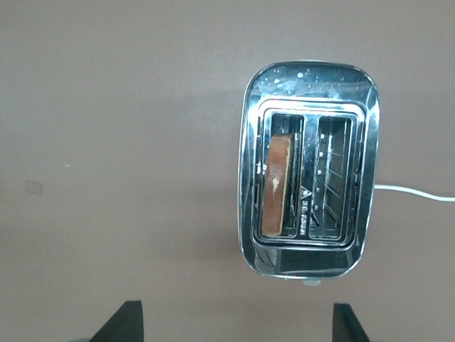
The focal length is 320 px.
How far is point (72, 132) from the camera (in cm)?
53.7
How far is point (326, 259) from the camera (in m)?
0.383
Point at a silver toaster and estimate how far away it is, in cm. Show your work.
Position in the image: (309, 135)
Edge pixels: (296, 278), (316, 61)
Span in the image = √((316 − 296)² + (278 − 61)²) = 218 px
Real span ≈ 24.6 cm
Depth = focal length × real span / span in the image = 320 × 24.6 / 218 = 36.1 cm
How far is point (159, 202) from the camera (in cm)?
55.8
